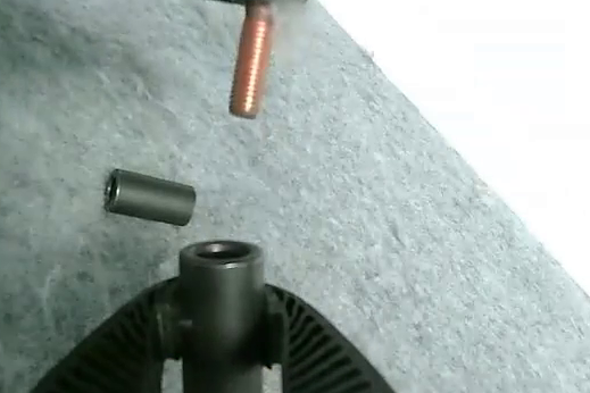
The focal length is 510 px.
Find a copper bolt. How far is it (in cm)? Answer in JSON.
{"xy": [256, 38], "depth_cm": 13.4}
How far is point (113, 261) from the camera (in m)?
0.184
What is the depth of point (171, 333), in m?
0.111
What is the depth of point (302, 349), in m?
0.101
